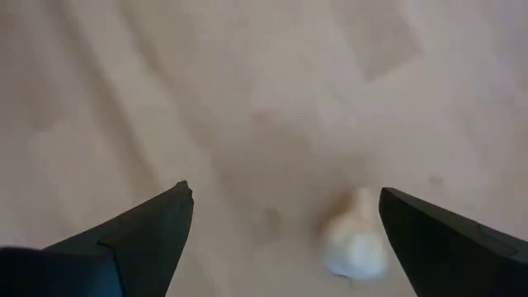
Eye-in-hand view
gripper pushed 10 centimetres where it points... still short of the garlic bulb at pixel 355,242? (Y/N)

N

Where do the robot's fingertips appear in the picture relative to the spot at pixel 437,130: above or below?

below

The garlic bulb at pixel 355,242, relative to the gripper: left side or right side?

right

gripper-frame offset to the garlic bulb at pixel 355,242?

4.9 centimetres to the right / 6.3 centimetres down / 4.8 centimetres forward

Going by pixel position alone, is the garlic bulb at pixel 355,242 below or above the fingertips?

below

